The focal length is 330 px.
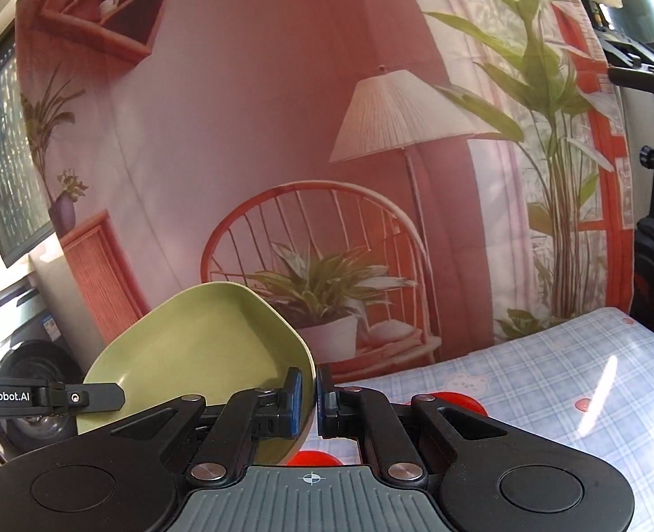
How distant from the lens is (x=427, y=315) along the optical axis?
59.2 cm

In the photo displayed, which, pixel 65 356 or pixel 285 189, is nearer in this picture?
pixel 285 189

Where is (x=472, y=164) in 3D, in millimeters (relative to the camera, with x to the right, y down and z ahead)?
(234, -167, 487)

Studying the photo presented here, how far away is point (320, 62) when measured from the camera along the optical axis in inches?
17.63

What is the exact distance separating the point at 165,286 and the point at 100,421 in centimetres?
47.7

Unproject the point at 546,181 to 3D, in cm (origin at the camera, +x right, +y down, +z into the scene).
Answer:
(38.5, -15.6, 48.3)

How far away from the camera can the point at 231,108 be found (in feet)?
1.57

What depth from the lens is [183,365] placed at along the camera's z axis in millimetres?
182

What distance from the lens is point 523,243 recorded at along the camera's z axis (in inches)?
20.74

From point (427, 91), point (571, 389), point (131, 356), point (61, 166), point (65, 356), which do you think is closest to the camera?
point (131, 356)

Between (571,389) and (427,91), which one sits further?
(427,91)

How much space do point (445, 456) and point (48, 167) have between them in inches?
32.52

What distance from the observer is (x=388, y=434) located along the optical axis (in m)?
0.07

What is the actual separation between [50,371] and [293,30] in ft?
4.66

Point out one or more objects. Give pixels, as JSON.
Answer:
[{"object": "washing machine", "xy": [32, 372]}]

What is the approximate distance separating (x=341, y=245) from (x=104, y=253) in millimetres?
473

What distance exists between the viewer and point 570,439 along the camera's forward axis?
0.26m

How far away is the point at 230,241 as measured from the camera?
554 mm
